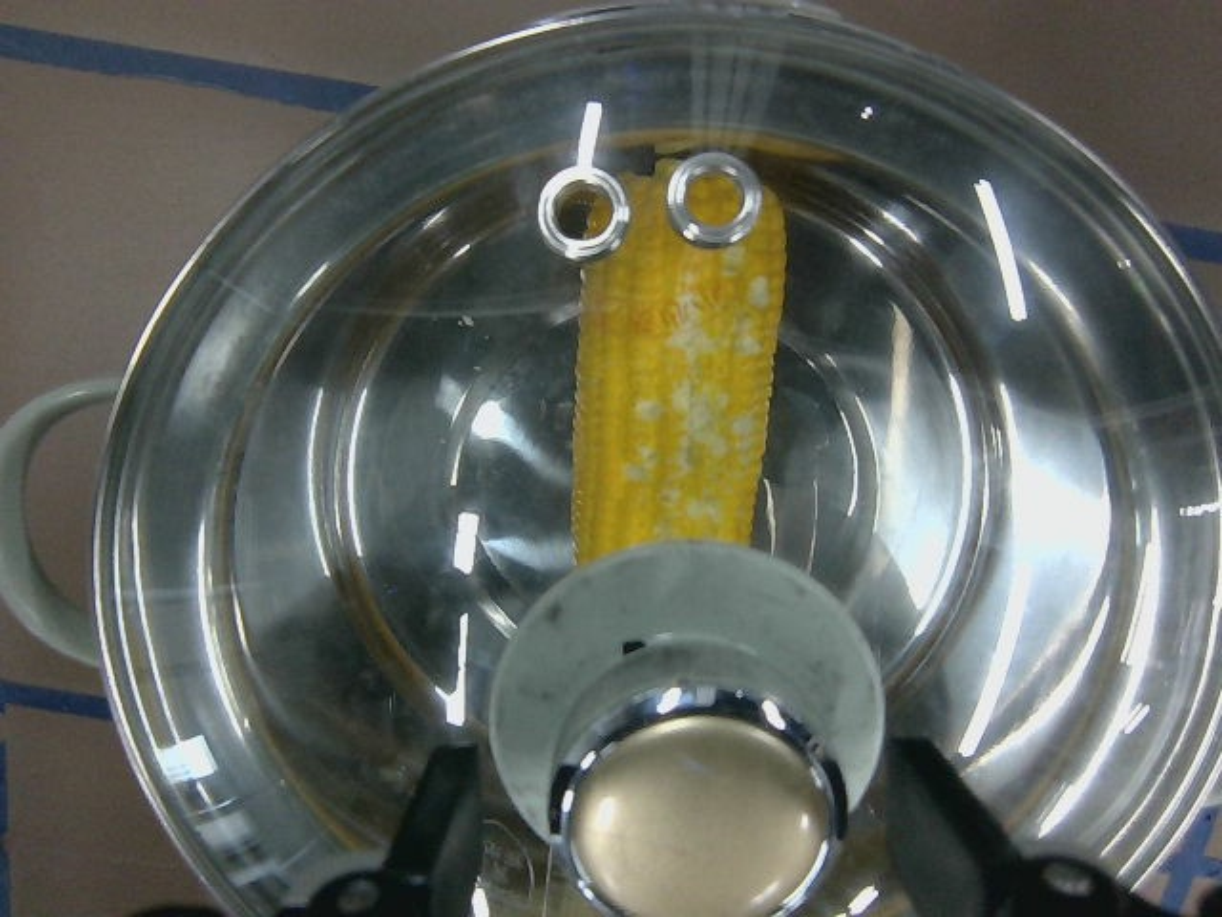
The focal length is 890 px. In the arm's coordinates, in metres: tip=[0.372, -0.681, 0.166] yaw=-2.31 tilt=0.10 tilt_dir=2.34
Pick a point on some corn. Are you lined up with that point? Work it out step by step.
Corn: at (676, 342)
Going straight down, the gripper lands at: (680, 781)
Error right in the picture: about 0.005 m
Error up in the picture: about 0.073 m
Picture right, in the arm's axes = (cos(yaw), sin(yaw)) = (cos(-2.31), sin(-2.31)) = (-0.674, -0.739)
Picture up, in the arm's axes = (-sin(yaw), cos(yaw)) = (0.739, -0.674)
Move = error right * picture right + error up * picture up = 0.005 * (-0.674, -0.739) + 0.073 * (0.739, -0.674) = (0.051, -0.053) m
Target = tip + move = (0.372, -0.681) + (0.051, -0.053) = (0.423, -0.734) m
Distance to move = sqrt(0.051^2 + (-0.053)^2) = 0.074 m
Lined up (within 0.02 m)? 0.074 >= 0.02, so no
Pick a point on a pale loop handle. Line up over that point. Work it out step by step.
Pale loop handle: at (41, 606)
Going straight down, the gripper lands at: (680, 781)
Error right in the picture: about -0.141 m
Error up in the picture: about 0.020 m
Picture right, in the arm's axes = (cos(yaw), sin(yaw)) = (cos(-2.31), sin(-2.31)) = (-0.674, -0.739)
Picture up, in the arm's axes = (-sin(yaw), cos(yaw)) = (0.739, -0.674)
Move = error right * picture right + error up * picture up = -0.141 * (-0.674, -0.739) + 0.020 * (0.739, -0.674) = (0.110, 0.091) m
Target = tip + move = (0.372, -0.681) + (0.110, 0.091) = (0.482, -0.590) m
Distance to move = sqrt(0.110^2 + 0.091^2) = 0.143 m
Lined up before the move (within 0.02 m)? 0.143 >= 0.02, so no
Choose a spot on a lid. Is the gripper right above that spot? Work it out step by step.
Lid: at (923, 306)
Going straight down, the gripper lands at: (680, 781)
Error right in the picture: about 0.072 m
Error up in the picture: about 0.079 m
Picture right, in the arm's axes = (cos(yaw), sin(yaw)) = (cos(-2.31), sin(-2.31)) = (-0.674, -0.739)
Picture up, in the arm's axes = (-sin(yaw), cos(yaw)) = (0.739, -0.674)
Move = error right * picture right + error up * picture up = 0.072 * (-0.674, -0.739) + 0.079 * (0.739, -0.674) = (0.010, -0.106) m
Target = tip + move = (0.372, -0.681) + (0.010, -0.106) = (0.382, -0.787) m
Distance to move = sqrt(0.010^2 + (-0.106)^2) = 0.106 m
Lined up (within 0.02 m)? 0.106 >= 0.02, so no
